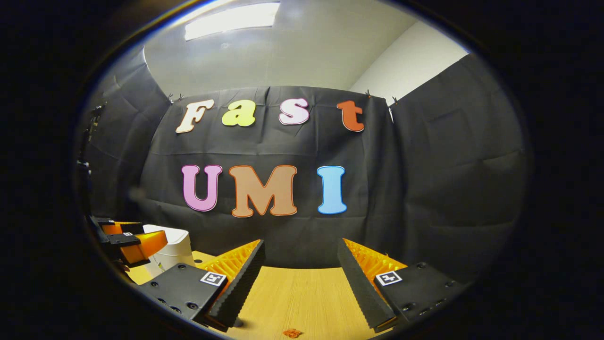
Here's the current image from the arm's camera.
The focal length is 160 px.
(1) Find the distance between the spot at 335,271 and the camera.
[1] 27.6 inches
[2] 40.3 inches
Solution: 1
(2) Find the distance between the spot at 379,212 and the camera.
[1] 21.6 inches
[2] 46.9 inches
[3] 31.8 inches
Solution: 3
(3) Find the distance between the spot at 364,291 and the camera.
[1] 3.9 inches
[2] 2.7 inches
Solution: 2
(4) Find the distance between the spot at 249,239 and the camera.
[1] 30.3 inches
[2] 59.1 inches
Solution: 1
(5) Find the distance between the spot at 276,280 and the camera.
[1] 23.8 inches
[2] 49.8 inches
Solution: 1
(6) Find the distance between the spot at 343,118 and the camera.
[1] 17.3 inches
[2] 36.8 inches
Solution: 2
